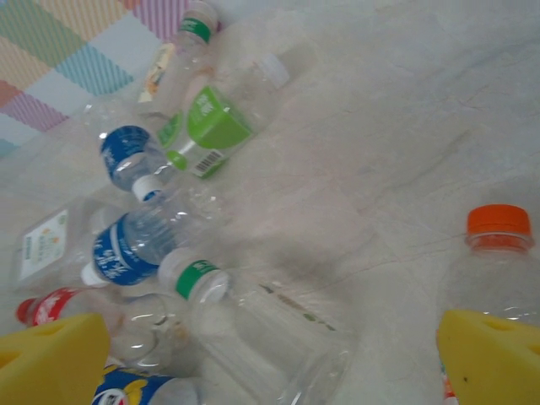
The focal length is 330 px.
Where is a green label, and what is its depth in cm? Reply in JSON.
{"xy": [199, 267], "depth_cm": 26.4}
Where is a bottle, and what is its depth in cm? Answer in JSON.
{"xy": [285, 358], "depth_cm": 19.8}
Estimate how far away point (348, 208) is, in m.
0.261
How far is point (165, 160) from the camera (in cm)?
31.9
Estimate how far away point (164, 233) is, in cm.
29.3
